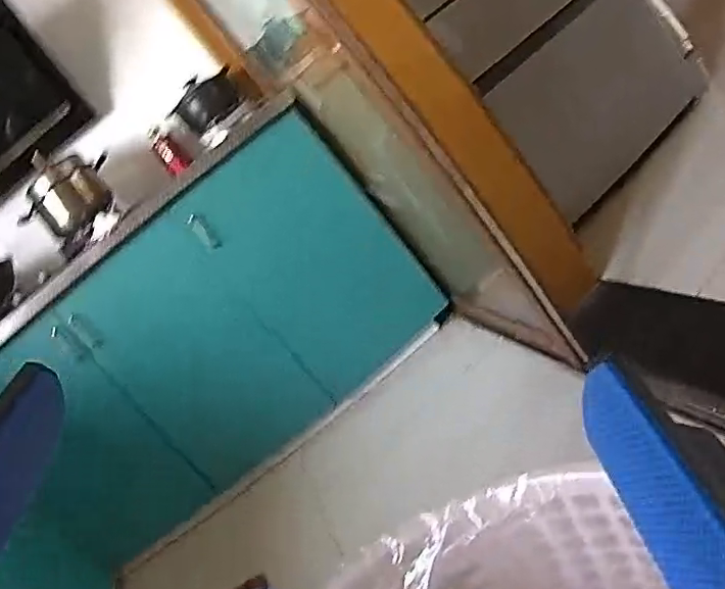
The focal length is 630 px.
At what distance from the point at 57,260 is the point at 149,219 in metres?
0.502

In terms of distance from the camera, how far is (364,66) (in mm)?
981

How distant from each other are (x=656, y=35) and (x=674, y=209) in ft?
2.049

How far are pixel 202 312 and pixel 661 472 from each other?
1585 millimetres

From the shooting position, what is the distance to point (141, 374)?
1586 millimetres

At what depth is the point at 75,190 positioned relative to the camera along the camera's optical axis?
1671 mm

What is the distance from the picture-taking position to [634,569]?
330mm

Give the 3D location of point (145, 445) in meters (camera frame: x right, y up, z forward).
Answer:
(-0.580, -0.428, 1.616)

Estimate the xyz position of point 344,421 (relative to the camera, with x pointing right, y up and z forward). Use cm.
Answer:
(-4.6, -34.8, 170.1)

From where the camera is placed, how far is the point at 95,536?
161.5 cm

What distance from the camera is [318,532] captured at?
1339mm

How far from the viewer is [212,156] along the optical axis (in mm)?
1550

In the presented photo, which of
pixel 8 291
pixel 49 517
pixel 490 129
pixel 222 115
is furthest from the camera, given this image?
pixel 222 115

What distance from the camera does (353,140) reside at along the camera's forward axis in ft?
4.768

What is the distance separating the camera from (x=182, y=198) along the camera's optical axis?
1547 mm

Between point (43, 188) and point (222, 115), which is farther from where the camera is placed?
point (222, 115)

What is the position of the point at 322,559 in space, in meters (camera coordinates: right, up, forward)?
(-0.077, -0.563, 1.241)

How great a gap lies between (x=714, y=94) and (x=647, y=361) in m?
1.130

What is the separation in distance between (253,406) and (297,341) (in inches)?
8.55

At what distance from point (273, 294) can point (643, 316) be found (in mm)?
925

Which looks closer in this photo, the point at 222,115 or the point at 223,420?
the point at 223,420

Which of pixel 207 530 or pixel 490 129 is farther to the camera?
pixel 207 530

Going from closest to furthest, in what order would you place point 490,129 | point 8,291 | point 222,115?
point 490,129 → point 8,291 → point 222,115
